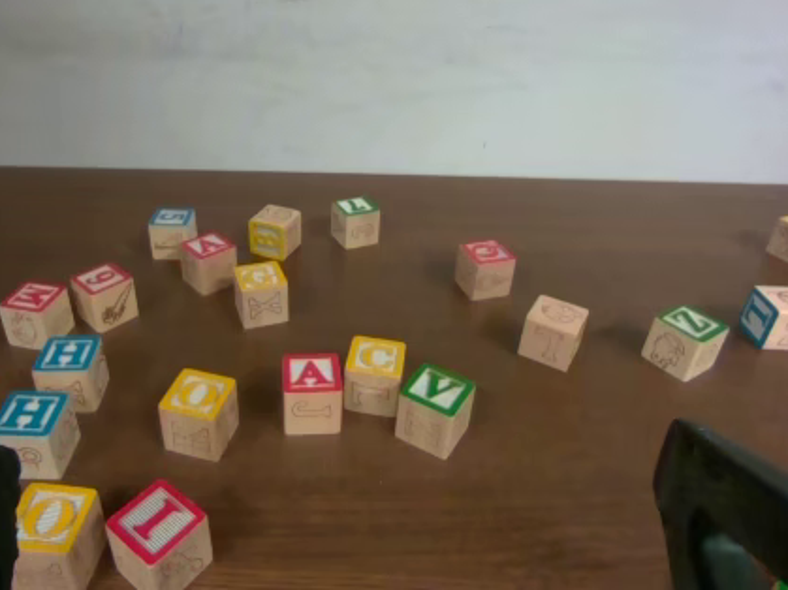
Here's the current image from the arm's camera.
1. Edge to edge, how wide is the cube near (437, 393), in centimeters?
3.6 centimeters or so.
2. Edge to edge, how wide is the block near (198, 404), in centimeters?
4.2 centimeters or so.
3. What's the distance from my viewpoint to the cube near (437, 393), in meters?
That's 0.307 meters.
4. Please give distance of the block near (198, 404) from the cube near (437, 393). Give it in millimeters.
I get 119 millimeters.
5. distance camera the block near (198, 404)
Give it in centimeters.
29.9 centimeters or so.
